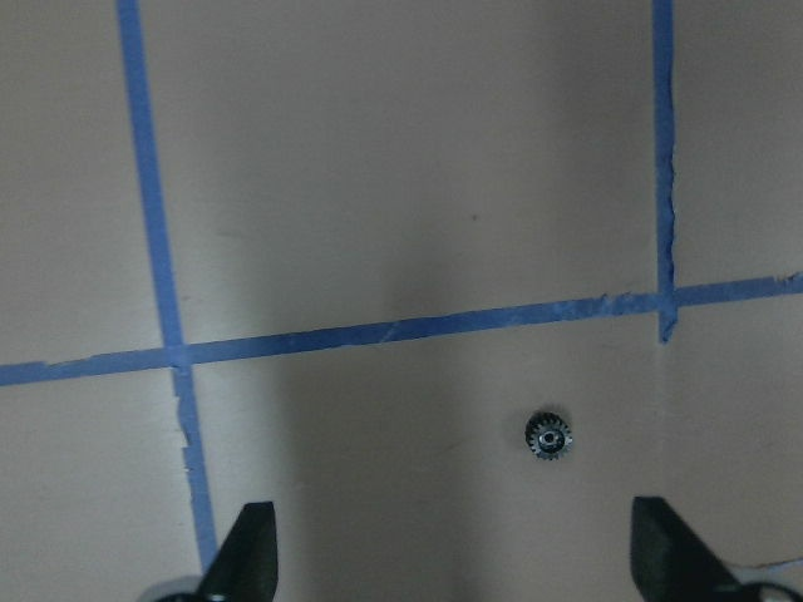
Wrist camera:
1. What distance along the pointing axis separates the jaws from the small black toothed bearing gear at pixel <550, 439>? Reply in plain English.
Approximately 133 millimetres.
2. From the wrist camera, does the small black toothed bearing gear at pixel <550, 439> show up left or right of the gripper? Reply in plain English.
From what I can see, right.
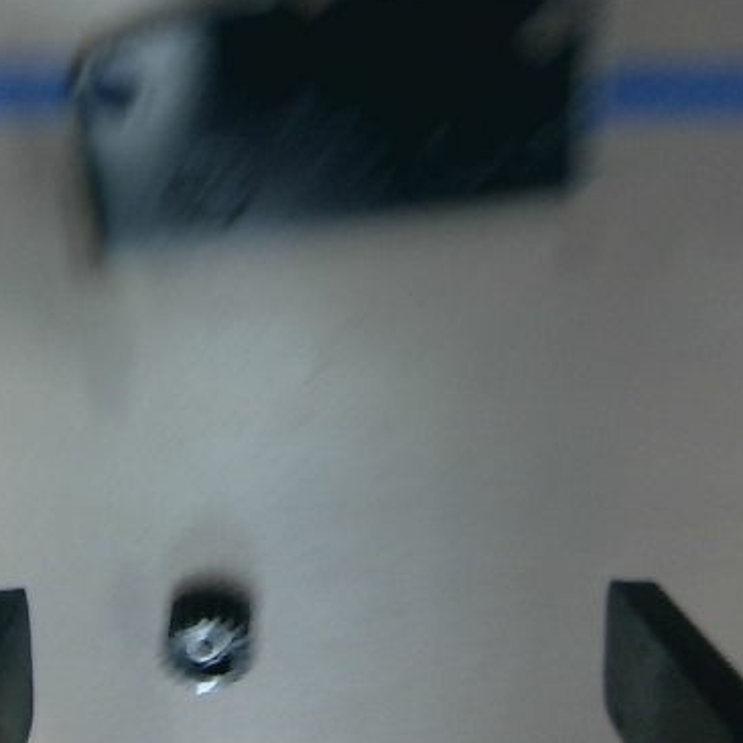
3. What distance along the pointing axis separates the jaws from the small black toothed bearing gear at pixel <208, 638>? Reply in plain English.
Approximately 100 millimetres.
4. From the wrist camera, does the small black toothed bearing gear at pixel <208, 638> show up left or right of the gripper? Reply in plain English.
From what I can see, left.
